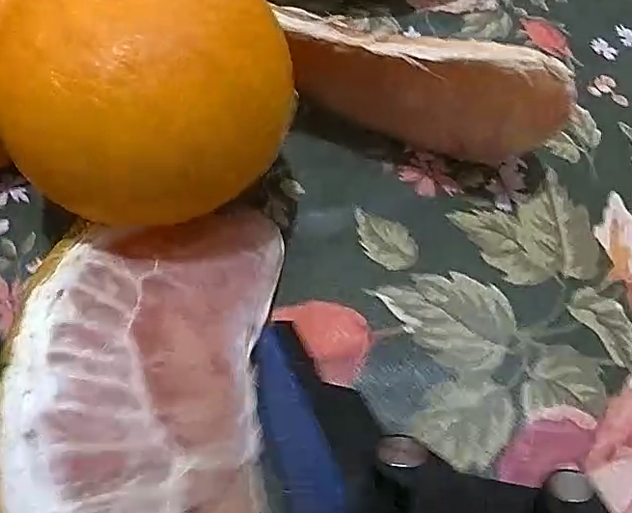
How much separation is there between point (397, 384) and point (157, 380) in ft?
0.166

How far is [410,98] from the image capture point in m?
0.135

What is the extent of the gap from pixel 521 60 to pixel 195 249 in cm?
8.1

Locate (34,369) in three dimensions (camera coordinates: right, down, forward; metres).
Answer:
(-0.046, 0.020, 0.091)

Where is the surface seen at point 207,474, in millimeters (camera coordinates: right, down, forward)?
(-16, 37, 95)

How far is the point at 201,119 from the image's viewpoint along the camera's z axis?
100mm

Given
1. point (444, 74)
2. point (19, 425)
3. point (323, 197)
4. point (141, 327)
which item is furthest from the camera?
point (323, 197)

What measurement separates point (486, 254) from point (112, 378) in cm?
9.1

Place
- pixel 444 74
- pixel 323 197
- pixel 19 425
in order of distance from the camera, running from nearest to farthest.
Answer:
pixel 19 425 < pixel 444 74 < pixel 323 197

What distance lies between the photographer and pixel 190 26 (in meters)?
0.098

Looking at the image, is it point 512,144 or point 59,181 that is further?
point 512,144

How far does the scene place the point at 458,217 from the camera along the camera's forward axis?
147mm

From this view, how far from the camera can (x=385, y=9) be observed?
0.188 meters

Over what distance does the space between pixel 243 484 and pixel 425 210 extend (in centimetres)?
8.1

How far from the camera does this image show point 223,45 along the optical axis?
0.101 meters

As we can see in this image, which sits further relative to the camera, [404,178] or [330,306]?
[404,178]

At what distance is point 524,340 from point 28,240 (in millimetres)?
119

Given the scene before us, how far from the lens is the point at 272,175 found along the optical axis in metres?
0.151

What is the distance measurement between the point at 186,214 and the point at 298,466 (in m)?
0.053

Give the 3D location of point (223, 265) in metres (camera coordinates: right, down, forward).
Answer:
(-0.019, 0.002, 0.124)

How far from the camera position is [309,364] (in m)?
0.108

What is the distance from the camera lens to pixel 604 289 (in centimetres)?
13.9

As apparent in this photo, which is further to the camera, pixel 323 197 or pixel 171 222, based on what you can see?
pixel 323 197
